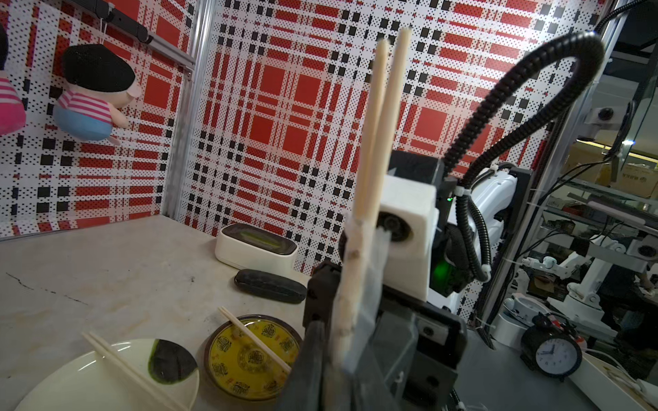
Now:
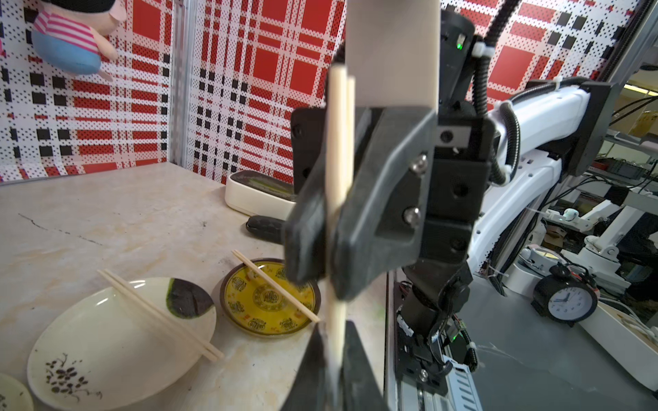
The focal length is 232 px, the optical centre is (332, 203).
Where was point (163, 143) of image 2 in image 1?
[158, 196]
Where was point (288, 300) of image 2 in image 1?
[273, 361]
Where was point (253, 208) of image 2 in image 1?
[242, 261]
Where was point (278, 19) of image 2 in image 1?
[274, 93]
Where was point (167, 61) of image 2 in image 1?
[171, 124]
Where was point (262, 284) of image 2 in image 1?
[247, 343]
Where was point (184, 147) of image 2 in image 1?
[178, 200]
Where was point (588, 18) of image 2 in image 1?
[530, 100]
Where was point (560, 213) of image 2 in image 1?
[540, 261]
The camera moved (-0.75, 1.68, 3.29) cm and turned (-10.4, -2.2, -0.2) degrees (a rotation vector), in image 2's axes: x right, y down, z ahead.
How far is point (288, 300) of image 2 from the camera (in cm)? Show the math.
Same point in image 1: (273, 361)
Lens distortion: small, but non-square pixels can throw off triangulation
Depth: about 35.9 cm
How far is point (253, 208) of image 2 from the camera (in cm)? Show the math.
Same point in image 1: (242, 261)
Lens distortion: small
Without the rotation = (242, 261) rotated by (10.4, 2.2, 0.2) degrees = (254, 217)
Parallax in y = 217 - 208 = 9 px, too small to triangulate
Depth: about 54.0 cm
